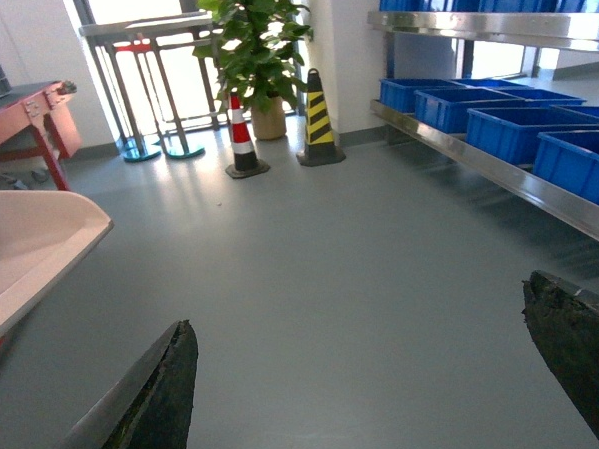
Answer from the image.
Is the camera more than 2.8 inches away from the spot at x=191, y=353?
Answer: Yes
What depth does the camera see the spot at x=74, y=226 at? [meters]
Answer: 0.30 meters
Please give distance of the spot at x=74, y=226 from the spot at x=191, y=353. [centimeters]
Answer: 25 centimeters
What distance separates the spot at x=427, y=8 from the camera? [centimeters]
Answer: 210 centimeters
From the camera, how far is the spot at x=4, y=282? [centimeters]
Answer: 27 centimeters
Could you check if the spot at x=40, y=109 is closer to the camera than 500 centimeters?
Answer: Yes
